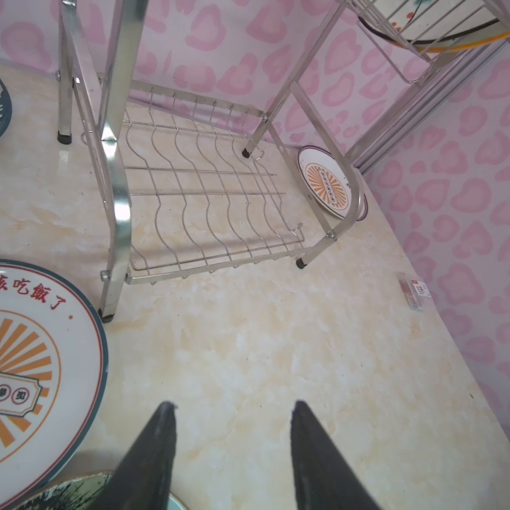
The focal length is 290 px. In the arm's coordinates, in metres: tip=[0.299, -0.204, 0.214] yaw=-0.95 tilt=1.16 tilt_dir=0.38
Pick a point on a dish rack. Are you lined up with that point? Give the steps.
Dish rack: at (201, 200)
Going straight down, the gripper lands at: (111, 458)
Gap right in the picture: about 0.057 m
Gap up in the picture: about 0.305 m
Picture right, in the arm's axes = (cos(yaw), sin(yaw)) = (cos(-0.95), sin(-0.95)) = (0.582, -0.813)
Picture up, in the arm's axes = (-sin(yaw), cos(yaw)) = (0.813, 0.582)
Move = gap right * picture right + gap up * picture up = 0.057 * (0.582, -0.813) + 0.305 * (0.813, 0.582) = (0.281, 0.131) m
Goal = tip + move = (0.299, -0.204) + (0.281, 0.131) = (0.580, -0.073) m
Length of the move = sqrt(0.281^2 + 0.131^2) = 0.310 m
Lined up (within 0.02 m)? 0.310 >= 0.02, so no
